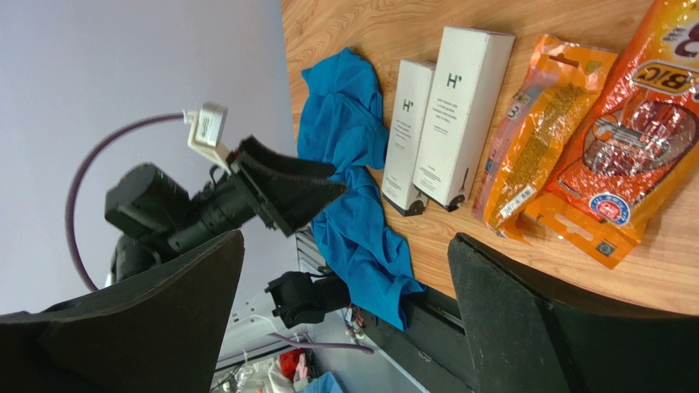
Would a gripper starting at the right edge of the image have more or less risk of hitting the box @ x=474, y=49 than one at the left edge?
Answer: more
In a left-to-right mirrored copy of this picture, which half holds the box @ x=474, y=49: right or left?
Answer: left
